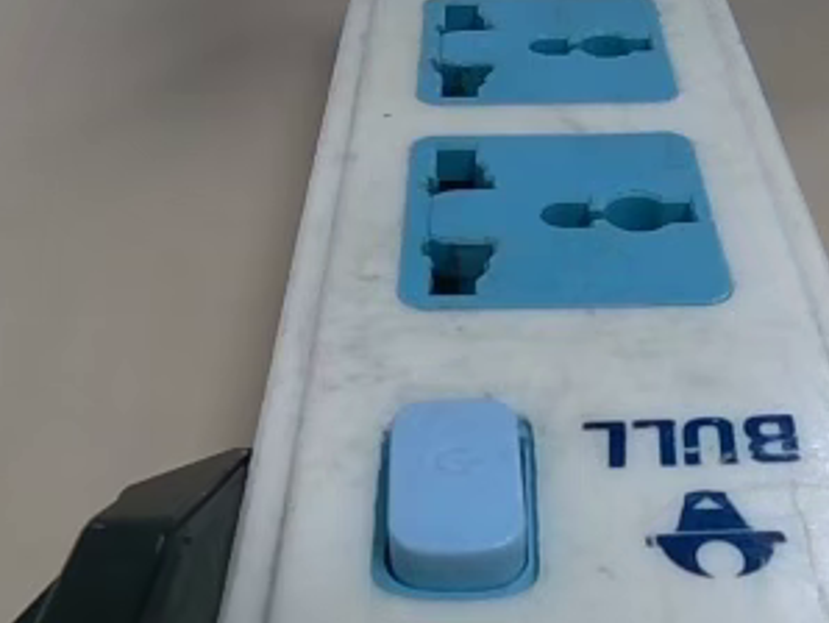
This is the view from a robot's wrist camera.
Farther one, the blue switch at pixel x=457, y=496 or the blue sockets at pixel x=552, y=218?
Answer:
the blue sockets
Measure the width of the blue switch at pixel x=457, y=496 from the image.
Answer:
1.2 centimeters
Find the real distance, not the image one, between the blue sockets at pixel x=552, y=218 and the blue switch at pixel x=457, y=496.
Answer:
4.6 centimeters
